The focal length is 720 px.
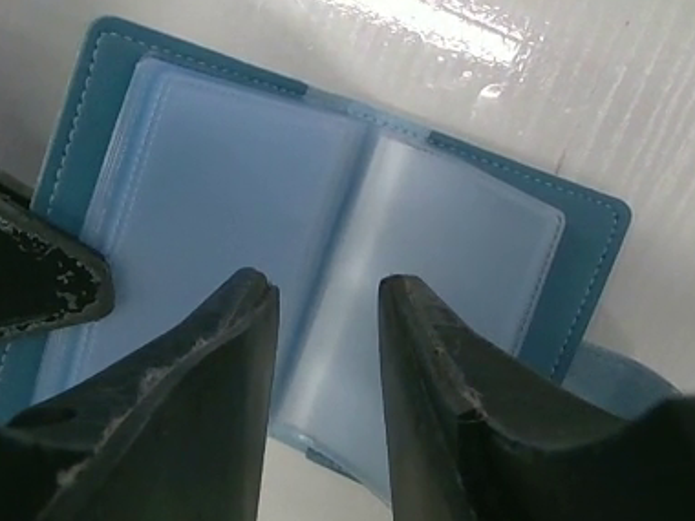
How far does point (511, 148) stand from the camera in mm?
197

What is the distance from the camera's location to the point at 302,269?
0.158m

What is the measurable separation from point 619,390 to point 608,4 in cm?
10.6

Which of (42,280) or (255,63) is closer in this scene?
(42,280)

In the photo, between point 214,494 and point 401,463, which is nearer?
point 214,494

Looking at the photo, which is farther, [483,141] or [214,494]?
[483,141]

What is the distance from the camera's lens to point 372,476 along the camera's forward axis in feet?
0.603

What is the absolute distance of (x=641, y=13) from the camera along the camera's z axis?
18.7 cm

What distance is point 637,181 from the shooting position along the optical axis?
0.195m

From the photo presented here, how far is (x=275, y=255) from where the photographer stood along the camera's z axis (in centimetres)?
15.7

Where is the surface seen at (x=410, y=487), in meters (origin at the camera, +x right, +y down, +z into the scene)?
(0.008, 0.029, 0.097)

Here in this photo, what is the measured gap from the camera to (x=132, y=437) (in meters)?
0.065

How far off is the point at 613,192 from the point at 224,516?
0.146 meters

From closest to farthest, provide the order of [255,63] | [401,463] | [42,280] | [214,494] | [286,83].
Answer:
1. [214,494]
2. [401,463]
3. [42,280]
4. [286,83]
5. [255,63]

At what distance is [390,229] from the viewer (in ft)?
0.520

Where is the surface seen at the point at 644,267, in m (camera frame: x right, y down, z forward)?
(0.082, 0.002, 0.199)

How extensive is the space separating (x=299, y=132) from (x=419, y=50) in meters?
0.063

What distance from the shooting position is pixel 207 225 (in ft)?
0.512

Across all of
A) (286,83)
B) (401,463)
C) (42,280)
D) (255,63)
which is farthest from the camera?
(255,63)

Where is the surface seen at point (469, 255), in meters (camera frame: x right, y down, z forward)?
(0.027, -0.001, 0.161)

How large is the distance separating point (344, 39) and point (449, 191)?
6.6 cm

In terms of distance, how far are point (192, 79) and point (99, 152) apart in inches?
1.03
